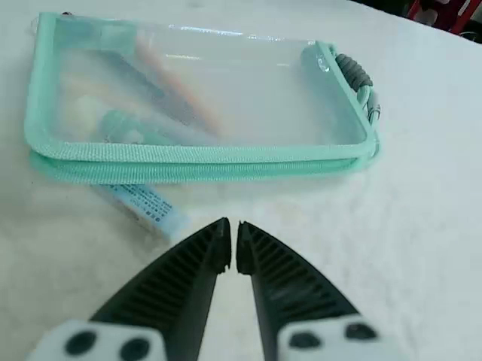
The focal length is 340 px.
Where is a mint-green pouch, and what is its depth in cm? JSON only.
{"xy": [136, 103], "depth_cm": 24.0}
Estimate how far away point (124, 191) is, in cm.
19.7
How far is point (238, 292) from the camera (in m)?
0.19
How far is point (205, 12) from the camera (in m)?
0.32
